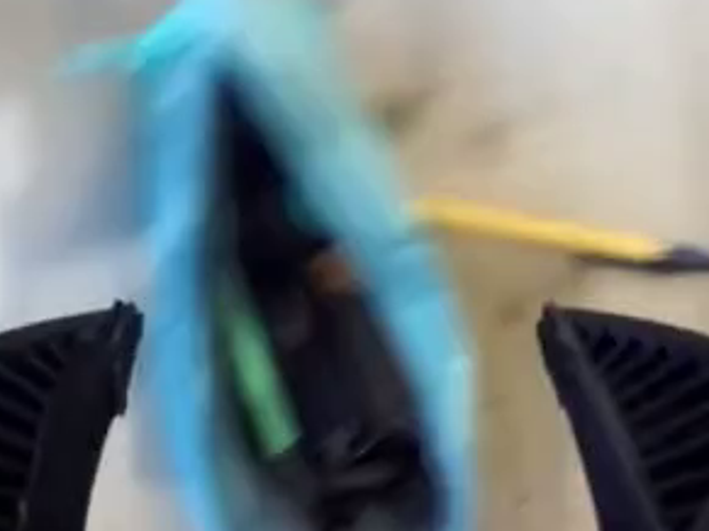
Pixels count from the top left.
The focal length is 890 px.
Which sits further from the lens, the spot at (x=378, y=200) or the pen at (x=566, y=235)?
The pen at (x=566, y=235)
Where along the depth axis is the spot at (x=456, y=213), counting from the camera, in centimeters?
Approx. 37.9 cm
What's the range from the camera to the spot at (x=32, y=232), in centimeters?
Approx. 37.7 cm
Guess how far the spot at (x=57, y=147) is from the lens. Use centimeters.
Approx. 37.5 cm
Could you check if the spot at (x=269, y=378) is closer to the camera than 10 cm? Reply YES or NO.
NO
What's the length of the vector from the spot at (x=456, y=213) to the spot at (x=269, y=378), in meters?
Approx. 0.106 m
